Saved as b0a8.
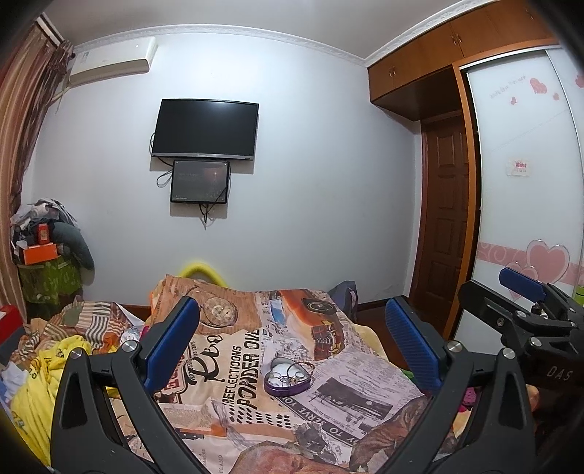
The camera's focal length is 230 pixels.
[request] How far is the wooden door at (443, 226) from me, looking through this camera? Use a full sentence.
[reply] The estimated depth of the wooden door at (443, 226) from the camera is 1.8 metres.
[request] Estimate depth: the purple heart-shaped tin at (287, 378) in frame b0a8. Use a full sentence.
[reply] The estimated depth of the purple heart-shaped tin at (287, 378) in frame b0a8 from the camera is 0.4 metres.
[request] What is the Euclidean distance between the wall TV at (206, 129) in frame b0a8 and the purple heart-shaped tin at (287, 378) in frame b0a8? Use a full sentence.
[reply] The distance separating the wall TV at (206, 129) in frame b0a8 and the purple heart-shaped tin at (287, 378) in frame b0a8 is roughly 1.5 metres.
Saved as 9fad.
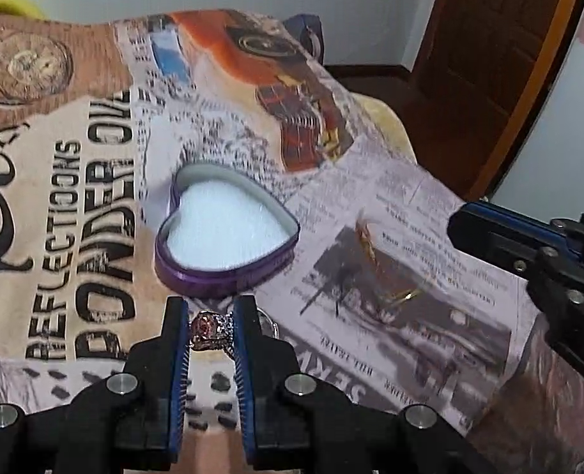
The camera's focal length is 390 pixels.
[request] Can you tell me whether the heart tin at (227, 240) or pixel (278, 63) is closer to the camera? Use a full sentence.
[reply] From the camera's viewpoint, the closer of the heart tin at (227, 240) and pixel (278, 63) is the heart tin at (227, 240).
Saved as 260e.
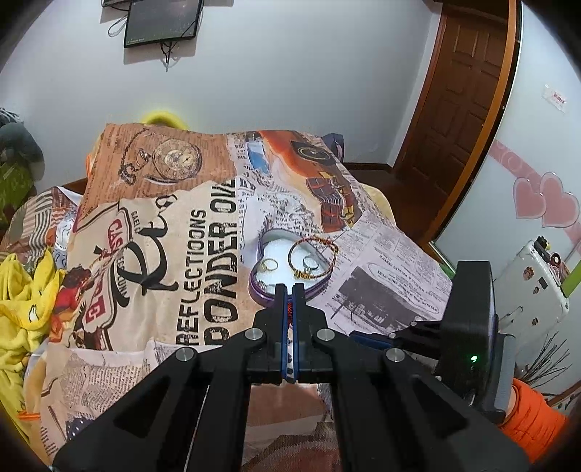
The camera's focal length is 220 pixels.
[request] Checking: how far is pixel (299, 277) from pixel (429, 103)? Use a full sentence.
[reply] Pixel (299, 277) and pixel (429, 103) sit about 2.1 metres from each other.
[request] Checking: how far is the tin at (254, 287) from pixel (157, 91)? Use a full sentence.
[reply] The actual distance between the tin at (254, 287) and pixel (157, 91) is close to 1.3 metres.
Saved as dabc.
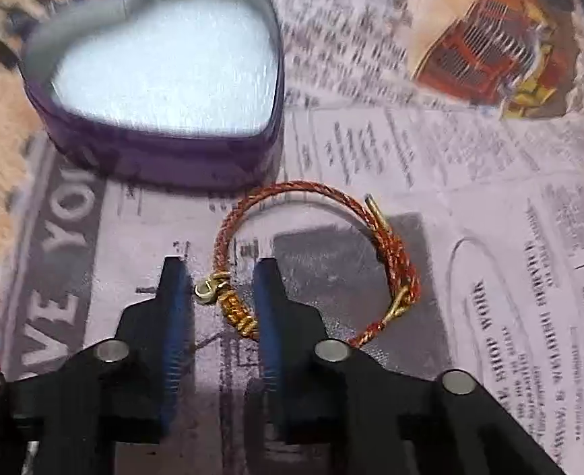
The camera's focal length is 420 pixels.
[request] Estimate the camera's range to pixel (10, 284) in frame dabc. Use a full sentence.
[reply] In camera coordinates, pixel (10, 284) in frame dabc has a depth of 0.1 metres.
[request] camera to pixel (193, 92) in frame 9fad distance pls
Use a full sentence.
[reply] The distance from the camera to pixel (193, 92) in frame 9fad is 0.5 metres.
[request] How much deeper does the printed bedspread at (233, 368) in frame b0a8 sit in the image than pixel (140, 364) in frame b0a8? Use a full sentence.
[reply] The depth of the printed bedspread at (233, 368) in frame b0a8 exceeds that of pixel (140, 364) in frame b0a8 by 0.4 metres.
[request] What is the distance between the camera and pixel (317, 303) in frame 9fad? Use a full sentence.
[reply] Pixel (317, 303) in frame 9fad has a depth from the camera of 0.3 metres.
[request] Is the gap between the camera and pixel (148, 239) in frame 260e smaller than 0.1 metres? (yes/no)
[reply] no
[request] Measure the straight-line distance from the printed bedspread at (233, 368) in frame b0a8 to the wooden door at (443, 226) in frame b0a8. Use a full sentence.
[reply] A straight line from the printed bedspread at (233, 368) in frame b0a8 to the wooden door at (443, 226) in frame b0a8 would be 2.1 metres long.
